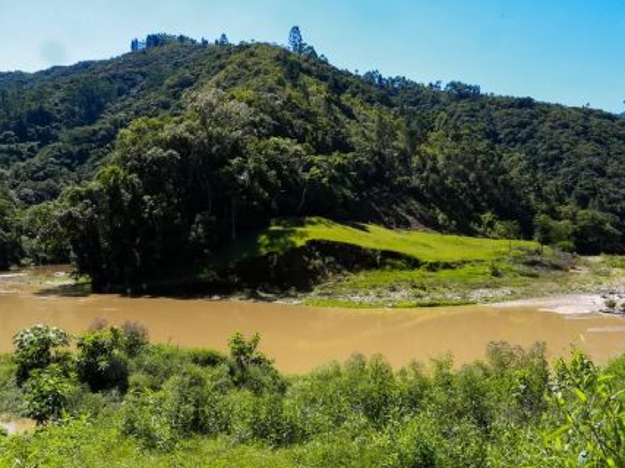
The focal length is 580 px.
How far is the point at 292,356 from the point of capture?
25.4 metres

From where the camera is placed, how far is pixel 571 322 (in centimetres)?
3255

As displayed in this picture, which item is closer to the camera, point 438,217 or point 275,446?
point 275,446

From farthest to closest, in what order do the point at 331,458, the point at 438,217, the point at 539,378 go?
the point at 438,217
the point at 539,378
the point at 331,458

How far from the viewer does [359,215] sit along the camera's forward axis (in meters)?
68.6

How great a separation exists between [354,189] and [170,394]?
5899 cm

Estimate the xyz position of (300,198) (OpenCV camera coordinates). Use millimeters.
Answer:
(-1199, -3590, 58246)

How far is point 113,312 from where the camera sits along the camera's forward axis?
120 ft

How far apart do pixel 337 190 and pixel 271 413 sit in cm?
5122

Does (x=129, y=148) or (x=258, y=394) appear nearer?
(x=258, y=394)

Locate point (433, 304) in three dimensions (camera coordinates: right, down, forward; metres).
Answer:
(8.14, 4.78, 38.80)

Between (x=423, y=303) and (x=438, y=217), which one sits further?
(x=438, y=217)

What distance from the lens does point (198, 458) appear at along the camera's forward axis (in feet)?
33.1

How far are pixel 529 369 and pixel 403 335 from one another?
630 inches

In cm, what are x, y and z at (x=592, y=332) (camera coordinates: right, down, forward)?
(1422, 505, 2959)

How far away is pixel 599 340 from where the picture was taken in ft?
91.2

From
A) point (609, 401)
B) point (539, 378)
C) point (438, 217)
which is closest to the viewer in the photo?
point (609, 401)

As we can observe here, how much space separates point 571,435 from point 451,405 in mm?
10135

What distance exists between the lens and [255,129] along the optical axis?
60680mm

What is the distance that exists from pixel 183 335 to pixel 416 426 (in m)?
21.2

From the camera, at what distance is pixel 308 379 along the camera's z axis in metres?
16.0

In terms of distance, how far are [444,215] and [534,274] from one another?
31.0 m

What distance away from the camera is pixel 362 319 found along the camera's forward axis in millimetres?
34455
